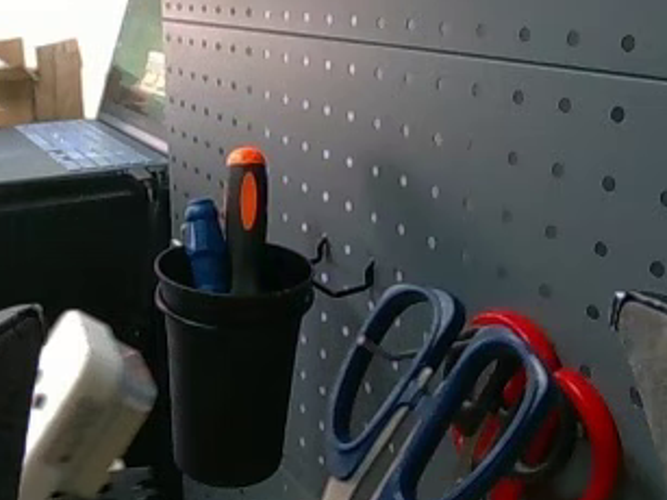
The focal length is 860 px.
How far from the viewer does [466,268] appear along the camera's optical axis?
37.3 cm

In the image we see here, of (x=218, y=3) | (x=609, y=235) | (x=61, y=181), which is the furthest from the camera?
(x=61, y=181)

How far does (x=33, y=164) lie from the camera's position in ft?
3.167

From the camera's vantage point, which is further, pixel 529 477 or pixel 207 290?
pixel 207 290

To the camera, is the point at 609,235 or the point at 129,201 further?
the point at 129,201

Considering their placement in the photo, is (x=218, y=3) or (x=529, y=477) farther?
(x=218, y=3)

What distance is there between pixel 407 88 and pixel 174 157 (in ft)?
1.119

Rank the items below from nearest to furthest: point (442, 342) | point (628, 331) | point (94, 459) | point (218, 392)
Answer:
point (628, 331) < point (94, 459) < point (442, 342) < point (218, 392)

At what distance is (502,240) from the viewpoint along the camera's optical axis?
0.350 meters

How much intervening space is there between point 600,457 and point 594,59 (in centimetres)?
13.8

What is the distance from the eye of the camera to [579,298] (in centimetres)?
31.8

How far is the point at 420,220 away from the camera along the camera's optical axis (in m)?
0.397

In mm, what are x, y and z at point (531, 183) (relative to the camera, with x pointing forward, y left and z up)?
(330, -73, 25)

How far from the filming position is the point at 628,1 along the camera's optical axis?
0.920ft

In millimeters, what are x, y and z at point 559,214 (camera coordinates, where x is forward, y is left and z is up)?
(320, -81, 13)

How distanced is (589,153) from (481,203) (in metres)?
0.062

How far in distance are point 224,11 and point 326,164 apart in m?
0.159

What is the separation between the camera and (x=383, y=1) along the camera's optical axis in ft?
1.299

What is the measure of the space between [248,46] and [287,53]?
0.055m

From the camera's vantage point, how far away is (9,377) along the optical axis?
90mm

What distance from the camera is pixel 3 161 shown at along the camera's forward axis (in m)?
0.976

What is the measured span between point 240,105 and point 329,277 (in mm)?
148

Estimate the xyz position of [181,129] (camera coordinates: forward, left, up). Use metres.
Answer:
(0.667, 0.120, 0.095)
